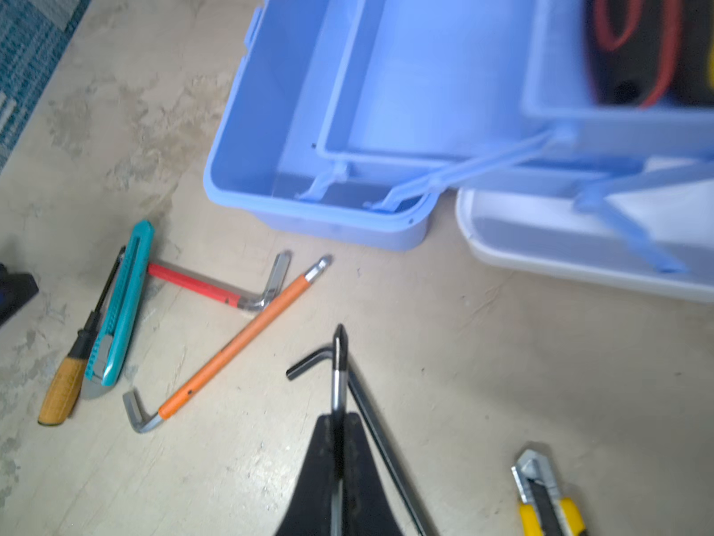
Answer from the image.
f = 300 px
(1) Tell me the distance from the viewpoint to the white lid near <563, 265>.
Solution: 150 mm
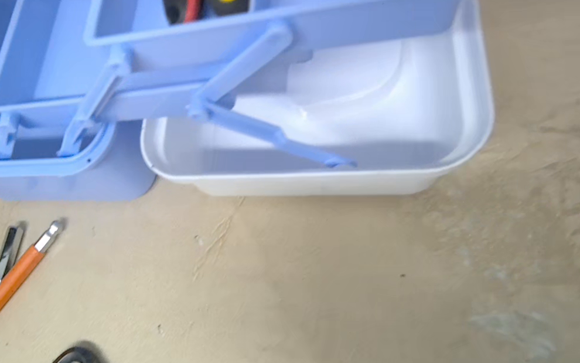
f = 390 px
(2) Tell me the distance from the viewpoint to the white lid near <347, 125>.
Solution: 244 mm
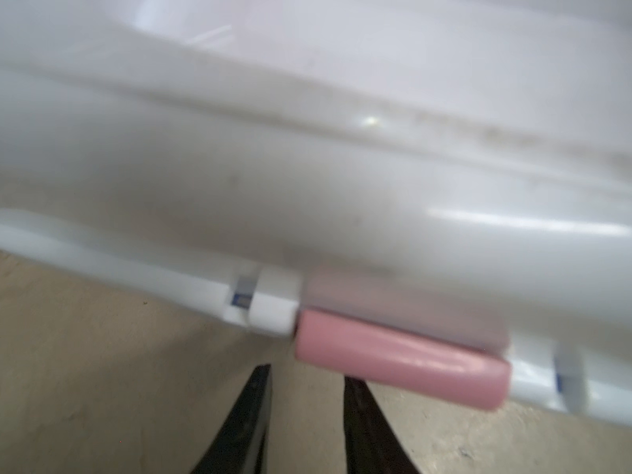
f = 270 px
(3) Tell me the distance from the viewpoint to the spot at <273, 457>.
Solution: 124 mm
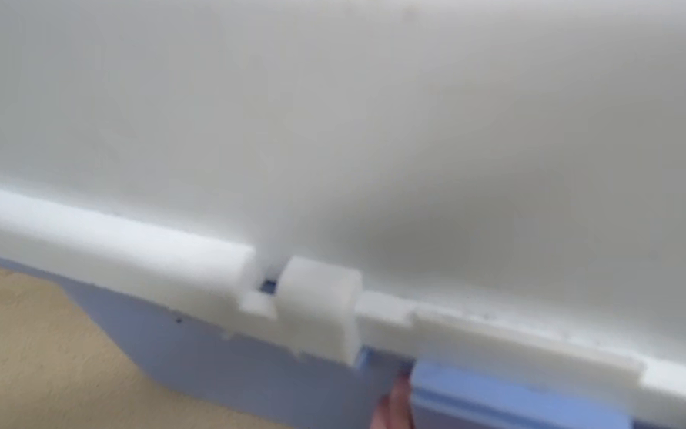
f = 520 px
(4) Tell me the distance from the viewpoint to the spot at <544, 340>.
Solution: 66 mm
